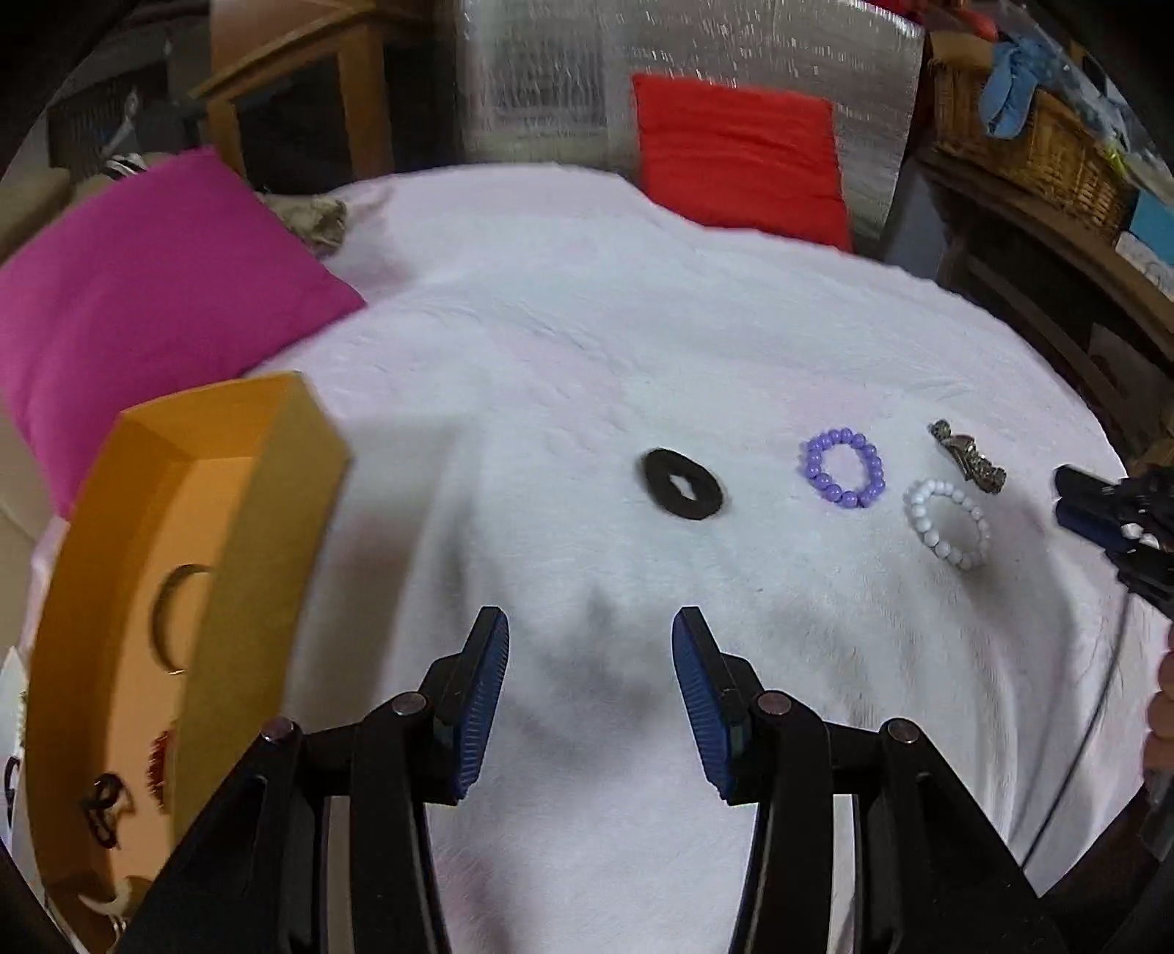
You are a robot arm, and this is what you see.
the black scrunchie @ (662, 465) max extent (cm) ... 4.8
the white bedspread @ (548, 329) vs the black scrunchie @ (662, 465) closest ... black scrunchie
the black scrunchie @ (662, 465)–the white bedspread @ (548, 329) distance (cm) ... 15.3
